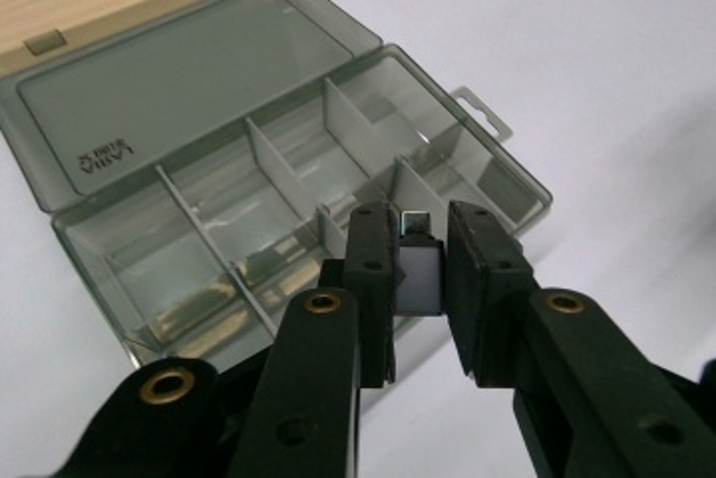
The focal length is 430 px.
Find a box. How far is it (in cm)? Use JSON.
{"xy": [229, 102], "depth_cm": 26.9}
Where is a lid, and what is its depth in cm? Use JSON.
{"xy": [116, 88], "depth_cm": 26.2}
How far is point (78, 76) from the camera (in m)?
0.262
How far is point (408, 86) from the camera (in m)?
0.258
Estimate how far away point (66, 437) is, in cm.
18.7
